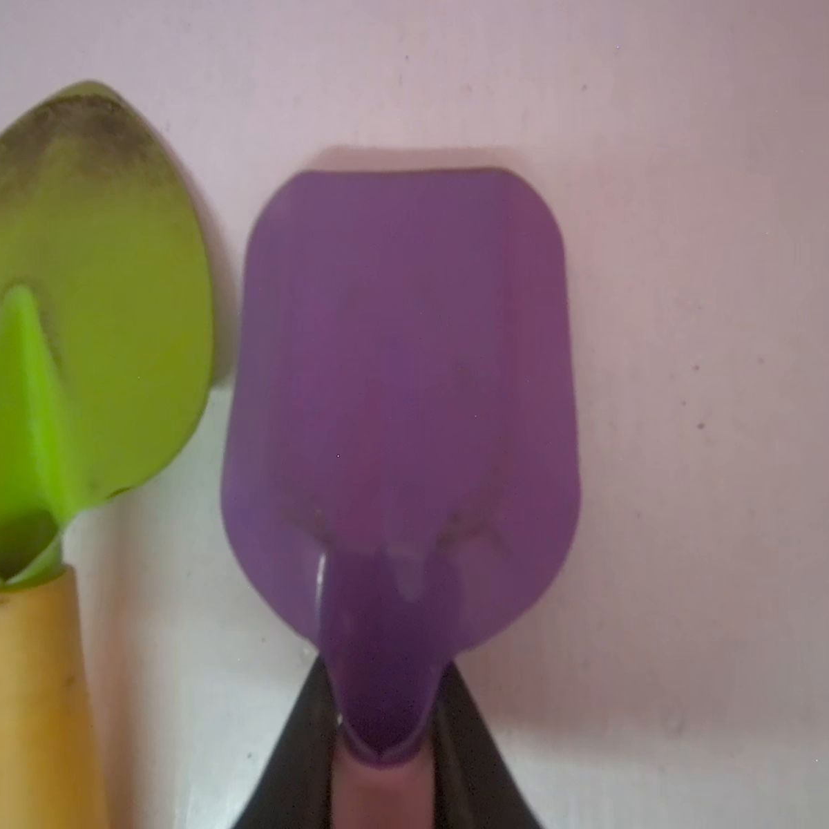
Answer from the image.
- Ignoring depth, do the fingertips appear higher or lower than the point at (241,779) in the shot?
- In the shot, the fingertips appear higher than the point at (241,779).
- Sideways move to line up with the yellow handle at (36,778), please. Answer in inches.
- Just about 2.7 in to the left.
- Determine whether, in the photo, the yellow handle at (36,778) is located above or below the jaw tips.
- In the photo, the yellow handle at (36,778) is below the jaw tips.
